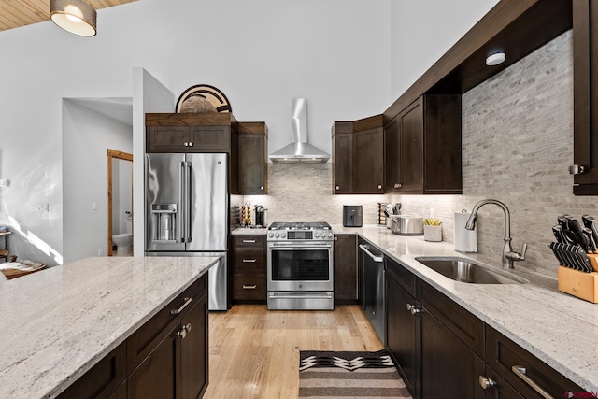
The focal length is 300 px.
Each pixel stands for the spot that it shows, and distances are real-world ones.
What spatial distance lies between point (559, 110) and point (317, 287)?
2756 millimetres

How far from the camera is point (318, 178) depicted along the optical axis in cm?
439

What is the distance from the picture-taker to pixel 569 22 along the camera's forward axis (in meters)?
1.46

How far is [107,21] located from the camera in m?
4.45

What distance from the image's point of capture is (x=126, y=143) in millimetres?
6328

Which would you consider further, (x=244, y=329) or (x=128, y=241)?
(x=128, y=241)

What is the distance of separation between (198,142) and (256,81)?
56.4 inches

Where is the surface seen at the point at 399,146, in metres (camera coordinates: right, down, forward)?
(1.08, -0.57, 3.21)

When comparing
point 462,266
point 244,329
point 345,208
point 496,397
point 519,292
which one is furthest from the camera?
point 345,208

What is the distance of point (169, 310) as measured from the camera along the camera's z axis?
1352mm

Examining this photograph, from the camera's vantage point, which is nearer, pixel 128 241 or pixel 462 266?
pixel 462 266

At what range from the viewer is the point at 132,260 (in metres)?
1.98

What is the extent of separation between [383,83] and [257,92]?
6.10 feet

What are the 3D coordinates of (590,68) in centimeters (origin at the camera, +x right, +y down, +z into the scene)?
(104, -47, 107)

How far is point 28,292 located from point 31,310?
0.28 m

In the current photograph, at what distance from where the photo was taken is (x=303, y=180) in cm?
438

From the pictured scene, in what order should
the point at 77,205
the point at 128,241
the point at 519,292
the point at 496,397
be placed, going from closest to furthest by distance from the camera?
the point at 496,397 < the point at 519,292 < the point at 77,205 < the point at 128,241

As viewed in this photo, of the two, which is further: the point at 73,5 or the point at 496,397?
the point at 73,5

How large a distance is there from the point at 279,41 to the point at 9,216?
4870mm

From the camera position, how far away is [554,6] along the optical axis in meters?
1.33

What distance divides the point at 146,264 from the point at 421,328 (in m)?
1.70

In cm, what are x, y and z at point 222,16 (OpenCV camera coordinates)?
(-112, -271, 443)

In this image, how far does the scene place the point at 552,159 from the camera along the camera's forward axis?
1.63m
